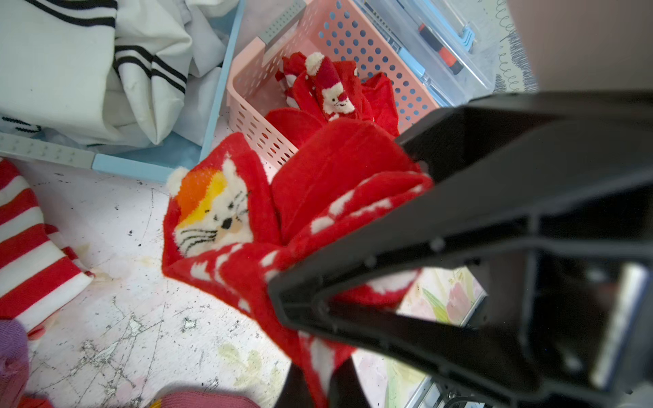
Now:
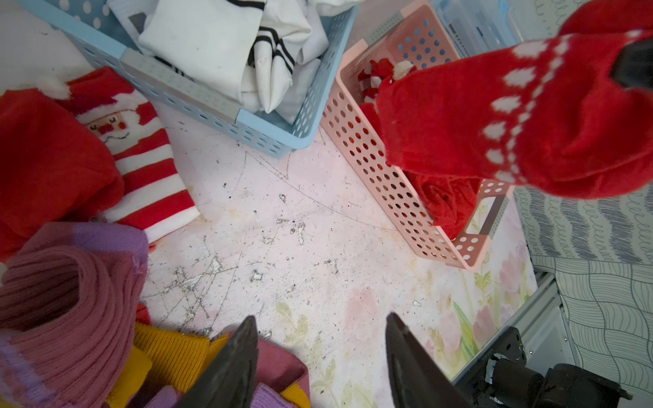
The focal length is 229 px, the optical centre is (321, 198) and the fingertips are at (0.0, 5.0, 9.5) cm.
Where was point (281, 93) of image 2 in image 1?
[170, 118]
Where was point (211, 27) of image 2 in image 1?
[46, 58]
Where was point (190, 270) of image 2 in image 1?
[102, 340]
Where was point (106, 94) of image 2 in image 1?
out of view
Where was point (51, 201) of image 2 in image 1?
out of view
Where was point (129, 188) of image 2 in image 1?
out of view
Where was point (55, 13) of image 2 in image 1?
out of view
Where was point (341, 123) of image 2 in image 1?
[257, 135]
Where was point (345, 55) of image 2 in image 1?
[235, 62]
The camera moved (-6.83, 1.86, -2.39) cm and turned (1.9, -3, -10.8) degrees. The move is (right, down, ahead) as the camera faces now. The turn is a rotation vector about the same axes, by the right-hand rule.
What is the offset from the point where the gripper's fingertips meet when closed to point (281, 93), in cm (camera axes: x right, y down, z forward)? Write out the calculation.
Match in image 1: (170, 118)
Lens distortion: small
Without the rotation = (170, 118) rotated by (-1.9, 3, 10.8) degrees = (204, 104)
Parallax in x = 204 - 281 = -77 px
Pixels from centre = 204 - 321 = -117 px
Depth = (focal length · move right - pixels from centre · move ahead) / parallax = (229 · (-6.83) - (-117) · (-2.39)) / (-77) = (-1564.07 - 279.63) / (-77) = -1843.7 / (-77) = 23.9 cm
Right of the camera ≈ -4.2 cm
Down from the camera ≈ -10.3 cm
From the fingertips = (right, down, depth) - fingertips = (-4.2, -10.3, 23.9) - (0.0, 5.0, 9.5) = (-4.2, -15.3, 14.4) cm
Between the fingers? no
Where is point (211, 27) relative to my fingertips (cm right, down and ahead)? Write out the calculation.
Match in image 1: (46, 58)
Lens distortion: small
Without the rotation = (46, 58) rotated by (-1.9, 3, 10.8) degrees = (106, 32)
Parallax in x = 106 - 211 = -105 px
Pixels from centre = 106 - 321 = -215 px
Depth = (focal length · move right - pixels from centre · move ahead) / parallax = (229 · (-6.83) - (-215) · (-2.39)) / (-105) = (-1564.07 - 513.85) / (-105) = -2077.92 / (-105) = 19.8 cm
Right of the camera ≈ -9.5 cm
Down from the camera ≈ -13.9 cm
From the fingertips = (right, down, depth) - fingertips = (-9.5, -13.9, 19.8) - (0.0, 5.0, 9.5) = (-9.5, -18.9, 10.3) cm
Between the fingers? no
